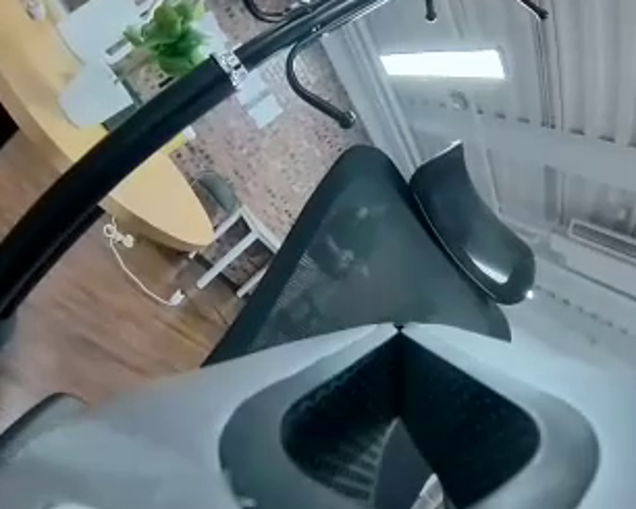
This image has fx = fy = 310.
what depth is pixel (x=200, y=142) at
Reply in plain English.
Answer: Relative to the camera, pixel (x=200, y=142) sits at a depth of 249.0 cm.
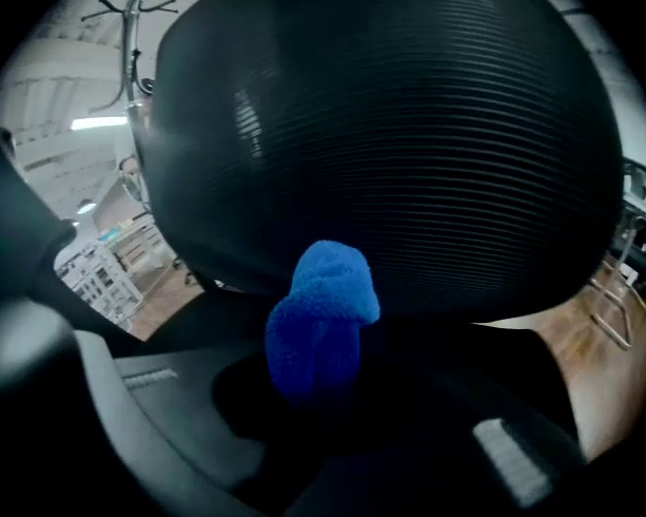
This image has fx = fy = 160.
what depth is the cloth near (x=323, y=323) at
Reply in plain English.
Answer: Relative to the camera, the cloth near (x=323, y=323) sits at a depth of 6.7 cm.
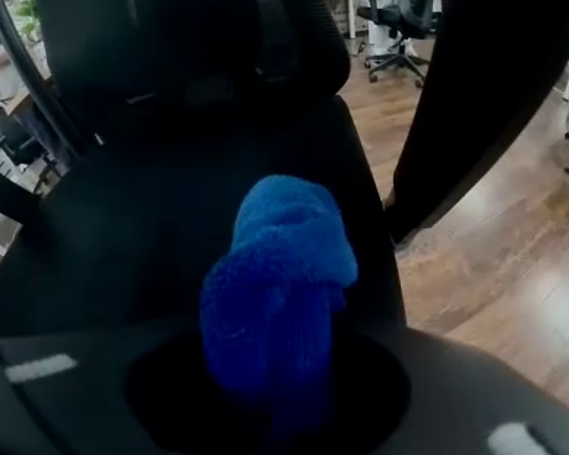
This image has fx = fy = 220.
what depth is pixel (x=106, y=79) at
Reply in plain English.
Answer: Relative to the camera, pixel (x=106, y=79) sits at a depth of 23.7 cm.
